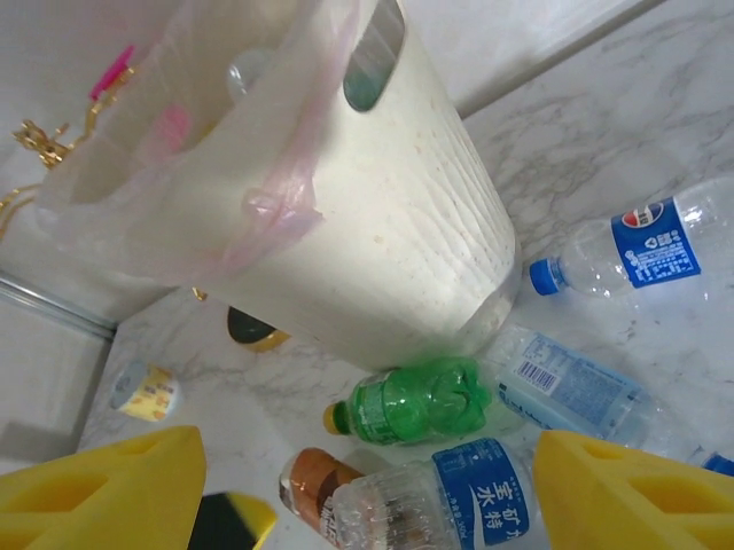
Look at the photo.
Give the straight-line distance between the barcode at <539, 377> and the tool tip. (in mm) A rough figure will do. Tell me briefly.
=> 242 millimeters from the fingertips.
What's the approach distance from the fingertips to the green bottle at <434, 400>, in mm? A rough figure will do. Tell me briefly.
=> The green bottle at <434, 400>: 206 millimeters.
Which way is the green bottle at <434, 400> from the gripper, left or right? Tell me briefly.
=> That's right.
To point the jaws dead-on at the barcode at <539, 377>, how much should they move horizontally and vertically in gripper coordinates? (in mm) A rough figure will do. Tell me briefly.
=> The gripper should go 114 millimeters right and 115 millimeters down.
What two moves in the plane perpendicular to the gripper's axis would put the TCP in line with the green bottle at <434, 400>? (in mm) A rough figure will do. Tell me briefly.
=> The gripper should go 49 millimeters right and 157 millimeters down.
